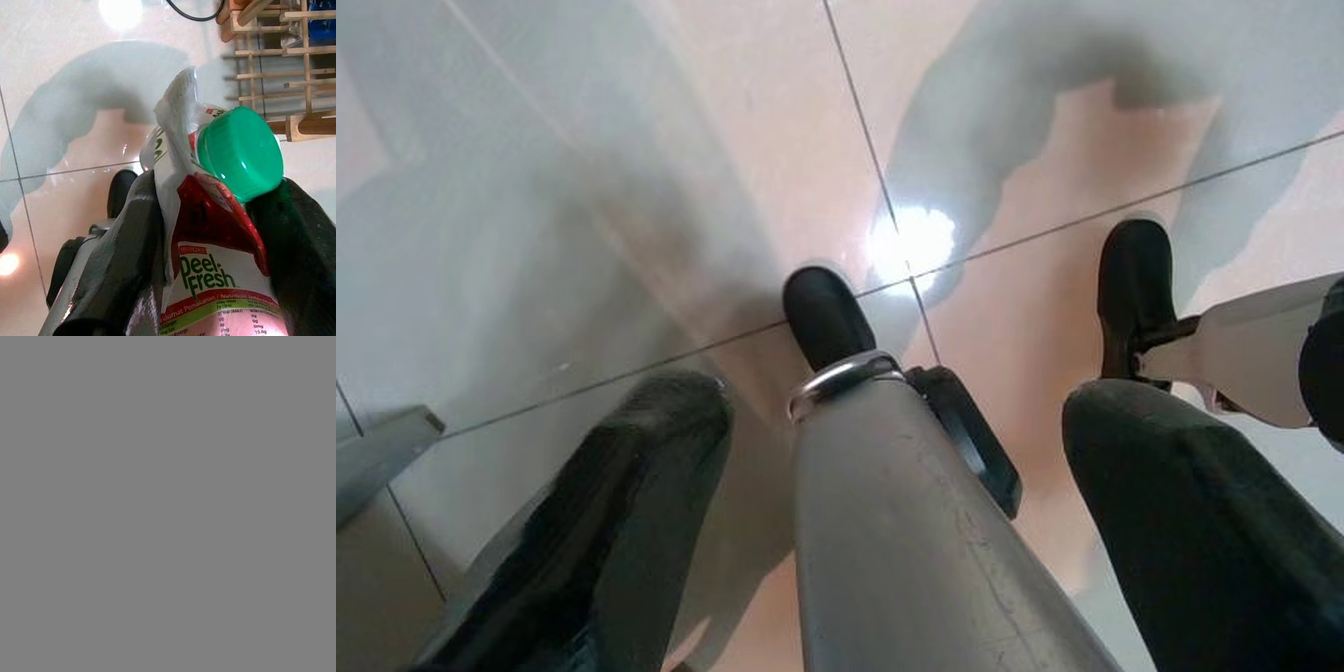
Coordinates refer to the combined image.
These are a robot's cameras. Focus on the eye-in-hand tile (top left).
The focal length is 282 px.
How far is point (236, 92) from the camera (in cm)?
64.5
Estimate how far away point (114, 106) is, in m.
0.614
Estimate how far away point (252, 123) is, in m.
0.078
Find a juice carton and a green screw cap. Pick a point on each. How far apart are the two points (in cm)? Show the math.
Juice carton: at (205, 280), depth ~ 8.8 cm
Green screw cap: at (238, 152), depth ~ 7.1 cm
Offset across the image ~ 4.0 cm
Depth offset = 8.8 - 7.1 = 1.7 cm
Total distance = sqrt(offset across the image**2 + depth offset**2) = sqrt(4.0**2 + 1.7**2) = 4.3 cm
